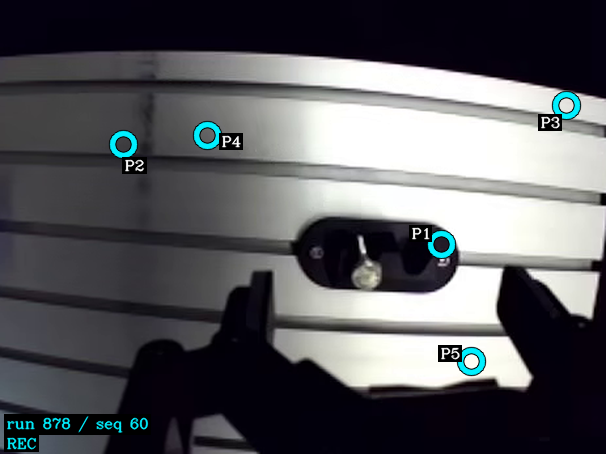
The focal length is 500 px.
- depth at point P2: 31.3 cm.
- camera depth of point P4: 31.3 cm.
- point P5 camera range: 33.5 cm.
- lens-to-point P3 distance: 31.3 cm.
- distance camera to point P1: 31.1 cm.
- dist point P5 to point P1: 9.4 cm.
